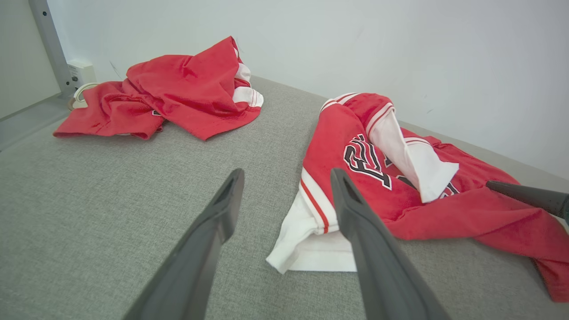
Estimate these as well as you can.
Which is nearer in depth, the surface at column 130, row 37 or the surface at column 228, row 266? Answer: It's the surface at column 228, row 266.
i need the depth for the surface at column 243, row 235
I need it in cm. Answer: 17.9 cm or so.
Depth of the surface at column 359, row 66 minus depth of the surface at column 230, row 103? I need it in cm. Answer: Something like 28.9 cm.
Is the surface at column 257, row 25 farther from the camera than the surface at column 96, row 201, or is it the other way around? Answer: My answer is the surface at column 257, row 25.
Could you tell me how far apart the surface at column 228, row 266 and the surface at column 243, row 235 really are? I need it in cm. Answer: Just about 2.6 cm.
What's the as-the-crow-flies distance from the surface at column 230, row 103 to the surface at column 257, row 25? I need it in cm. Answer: It's about 39.7 cm.
